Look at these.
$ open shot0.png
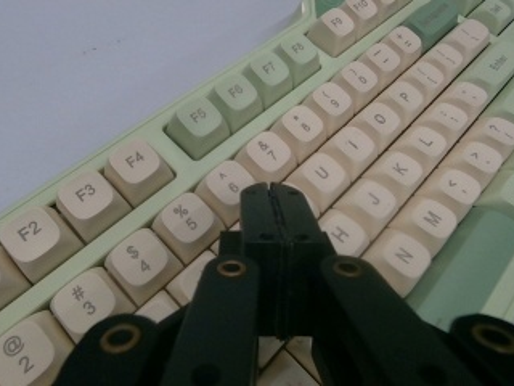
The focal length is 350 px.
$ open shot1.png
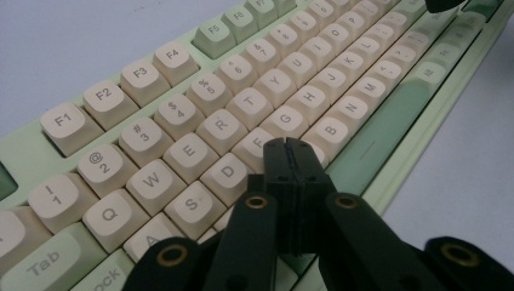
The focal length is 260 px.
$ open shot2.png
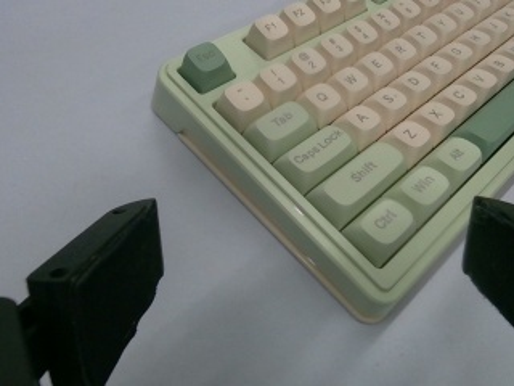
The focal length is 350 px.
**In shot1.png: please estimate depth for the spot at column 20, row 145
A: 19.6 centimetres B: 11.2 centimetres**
B

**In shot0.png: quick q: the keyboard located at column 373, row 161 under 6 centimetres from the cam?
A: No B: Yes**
A

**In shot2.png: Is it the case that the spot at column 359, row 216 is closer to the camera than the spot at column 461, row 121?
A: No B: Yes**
B

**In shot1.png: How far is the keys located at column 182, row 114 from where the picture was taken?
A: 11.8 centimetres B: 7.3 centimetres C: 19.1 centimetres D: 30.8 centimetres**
A

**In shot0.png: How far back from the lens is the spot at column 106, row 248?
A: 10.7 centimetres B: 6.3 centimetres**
A

